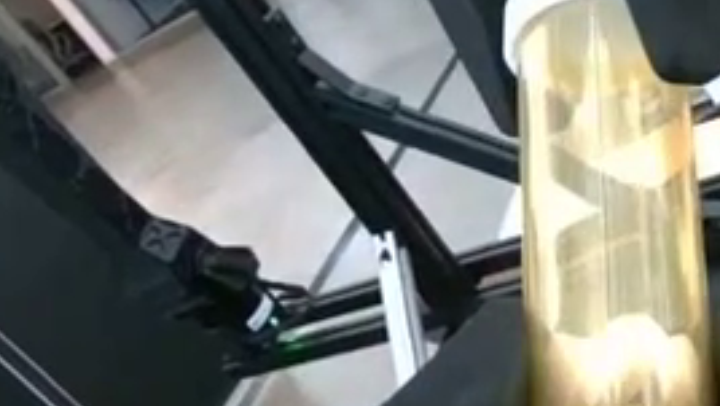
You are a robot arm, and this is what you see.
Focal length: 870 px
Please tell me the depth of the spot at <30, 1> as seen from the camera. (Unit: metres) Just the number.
4.905
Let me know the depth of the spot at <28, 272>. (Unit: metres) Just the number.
2.301
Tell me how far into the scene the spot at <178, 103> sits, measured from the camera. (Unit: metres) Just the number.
5.576
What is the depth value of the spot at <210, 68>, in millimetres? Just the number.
5370
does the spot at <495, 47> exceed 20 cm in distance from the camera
No.
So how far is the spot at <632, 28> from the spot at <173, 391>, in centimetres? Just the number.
250.7
